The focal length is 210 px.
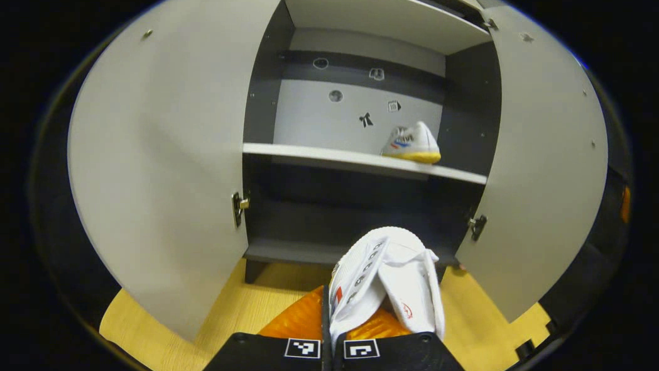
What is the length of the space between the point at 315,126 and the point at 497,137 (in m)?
0.453

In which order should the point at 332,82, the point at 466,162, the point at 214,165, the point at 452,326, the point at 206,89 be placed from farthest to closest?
the point at 332,82, the point at 466,162, the point at 452,326, the point at 214,165, the point at 206,89

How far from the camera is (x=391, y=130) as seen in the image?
53.5cm

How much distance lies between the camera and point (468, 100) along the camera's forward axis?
0.369m

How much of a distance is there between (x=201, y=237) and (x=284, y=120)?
1.426 ft

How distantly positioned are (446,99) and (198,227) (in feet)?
2.181

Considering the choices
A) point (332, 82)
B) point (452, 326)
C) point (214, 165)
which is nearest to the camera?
point (214, 165)

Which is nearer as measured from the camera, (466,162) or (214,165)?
(214,165)

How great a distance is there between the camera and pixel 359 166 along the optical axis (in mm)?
549

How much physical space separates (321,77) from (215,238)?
506 mm

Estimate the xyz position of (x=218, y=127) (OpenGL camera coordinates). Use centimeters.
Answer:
(-13.8, 8.3, -21.3)

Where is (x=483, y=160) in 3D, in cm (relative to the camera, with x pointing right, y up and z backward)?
(31.6, 6.6, -32.4)

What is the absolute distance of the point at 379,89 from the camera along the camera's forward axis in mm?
491

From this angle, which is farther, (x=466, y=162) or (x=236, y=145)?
(x=466, y=162)

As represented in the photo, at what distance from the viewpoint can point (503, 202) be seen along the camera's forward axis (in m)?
0.253

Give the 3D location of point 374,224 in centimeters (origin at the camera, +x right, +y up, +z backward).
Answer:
(11.0, -10.7, -47.6)

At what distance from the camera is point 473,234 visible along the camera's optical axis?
314mm

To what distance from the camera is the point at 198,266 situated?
181 millimetres

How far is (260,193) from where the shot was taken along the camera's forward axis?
46.1cm

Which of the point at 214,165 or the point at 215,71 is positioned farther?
the point at 214,165

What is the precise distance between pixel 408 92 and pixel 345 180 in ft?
1.140

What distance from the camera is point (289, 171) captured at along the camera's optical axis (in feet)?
1.815

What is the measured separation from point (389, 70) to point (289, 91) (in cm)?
28.8
